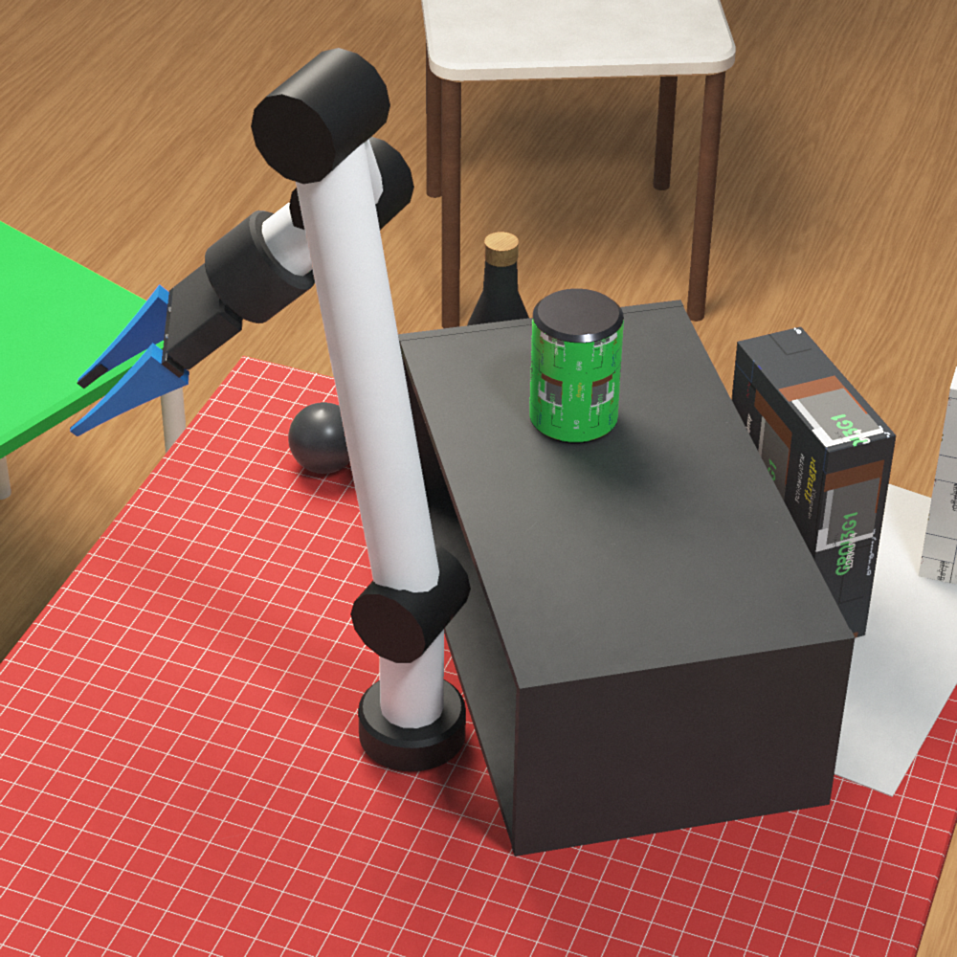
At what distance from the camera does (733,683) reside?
1.765 meters

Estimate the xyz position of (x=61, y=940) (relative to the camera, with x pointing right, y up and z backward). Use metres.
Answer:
(-0.313, -0.346, -1.762)

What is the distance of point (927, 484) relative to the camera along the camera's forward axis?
3.322 m

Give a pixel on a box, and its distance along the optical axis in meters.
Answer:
(819,457), 1.893 meters

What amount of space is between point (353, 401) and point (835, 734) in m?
0.464

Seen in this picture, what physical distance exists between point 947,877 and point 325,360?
1281 millimetres

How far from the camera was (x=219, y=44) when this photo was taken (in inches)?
169.12

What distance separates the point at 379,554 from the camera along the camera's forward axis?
1786 mm

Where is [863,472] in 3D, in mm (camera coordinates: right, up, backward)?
(312, 5, -1904)

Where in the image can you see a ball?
(319, 438)

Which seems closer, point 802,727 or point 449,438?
point 802,727

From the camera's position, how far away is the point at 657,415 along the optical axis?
197.6cm

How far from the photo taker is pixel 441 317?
141.75 inches

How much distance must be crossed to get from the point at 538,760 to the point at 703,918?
176mm

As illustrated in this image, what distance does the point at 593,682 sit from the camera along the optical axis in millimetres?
1731

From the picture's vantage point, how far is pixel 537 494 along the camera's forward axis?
1893mm

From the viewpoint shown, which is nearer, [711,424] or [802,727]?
[802,727]

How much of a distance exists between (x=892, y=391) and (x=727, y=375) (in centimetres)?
24.5

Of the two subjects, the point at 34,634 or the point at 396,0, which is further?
the point at 396,0
